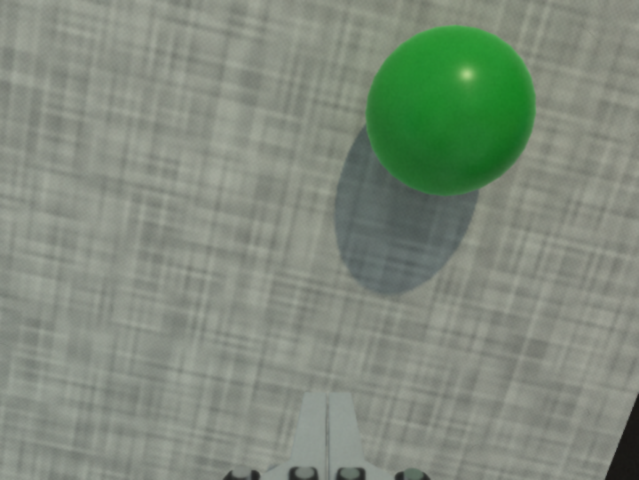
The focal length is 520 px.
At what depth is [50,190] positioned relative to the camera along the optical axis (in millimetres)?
216

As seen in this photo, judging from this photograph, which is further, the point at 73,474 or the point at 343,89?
the point at 73,474

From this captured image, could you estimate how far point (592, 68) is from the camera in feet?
0.674

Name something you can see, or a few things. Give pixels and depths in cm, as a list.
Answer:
- ball [451, 110]: 15.4 cm

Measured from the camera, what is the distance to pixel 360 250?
0.221 metres

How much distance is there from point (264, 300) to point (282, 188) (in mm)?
49

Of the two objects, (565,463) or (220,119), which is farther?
(565,463)

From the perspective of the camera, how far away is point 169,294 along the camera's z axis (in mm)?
225

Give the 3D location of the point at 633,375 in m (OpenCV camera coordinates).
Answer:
(0.140, 0.060, 0.232)

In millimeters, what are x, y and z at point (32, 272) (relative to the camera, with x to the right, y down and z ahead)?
(-123, 14, 223)

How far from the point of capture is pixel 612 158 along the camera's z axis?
21.3cm

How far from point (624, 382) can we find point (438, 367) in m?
0.083

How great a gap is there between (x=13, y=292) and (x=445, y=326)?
187 millimetres

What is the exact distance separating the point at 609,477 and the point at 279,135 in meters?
0.764

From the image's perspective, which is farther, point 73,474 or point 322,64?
point 73,474

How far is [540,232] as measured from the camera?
0.219m

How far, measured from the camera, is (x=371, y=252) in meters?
0.221

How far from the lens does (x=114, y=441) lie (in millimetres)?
239
